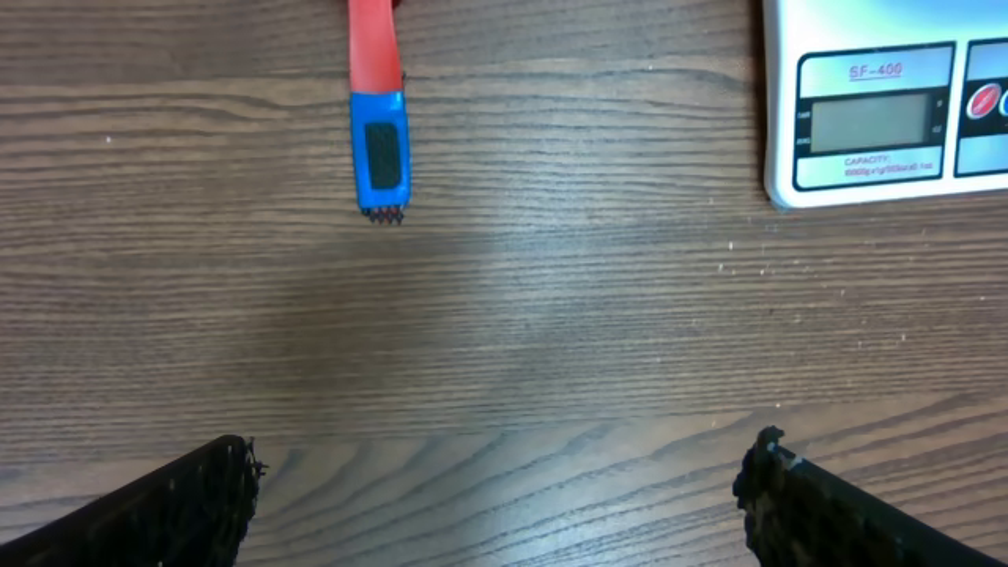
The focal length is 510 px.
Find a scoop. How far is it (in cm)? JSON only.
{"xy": [381, 117], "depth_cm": 20.1}
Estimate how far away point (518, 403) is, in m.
0.233
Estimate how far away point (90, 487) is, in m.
0.223
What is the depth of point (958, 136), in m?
0.217
